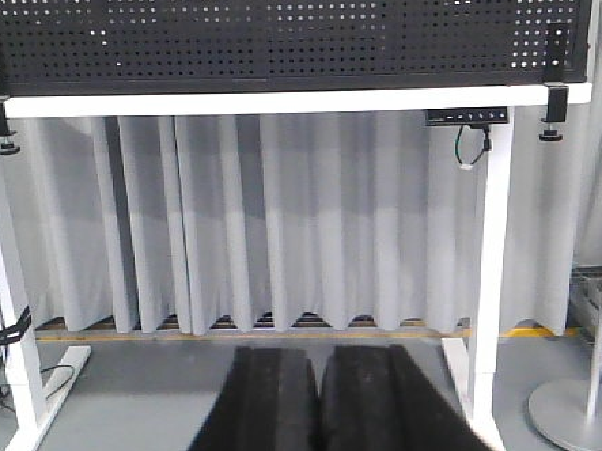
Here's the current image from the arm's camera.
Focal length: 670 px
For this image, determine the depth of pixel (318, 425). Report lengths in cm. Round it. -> approx. 9 centimetres
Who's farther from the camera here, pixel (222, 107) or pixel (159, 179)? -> pixel (159, 179)
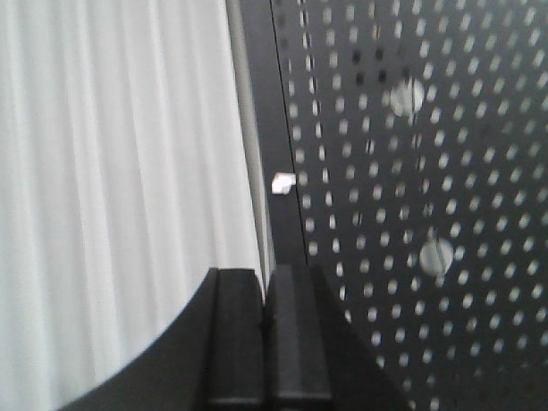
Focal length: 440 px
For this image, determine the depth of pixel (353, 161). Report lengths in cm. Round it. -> approx. 29 centimetres
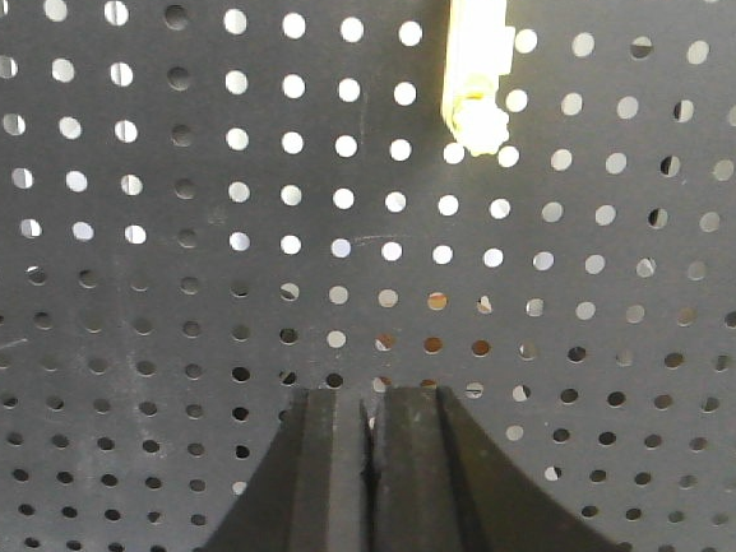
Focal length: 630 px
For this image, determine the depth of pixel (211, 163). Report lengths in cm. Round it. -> approx. 19 centimetres
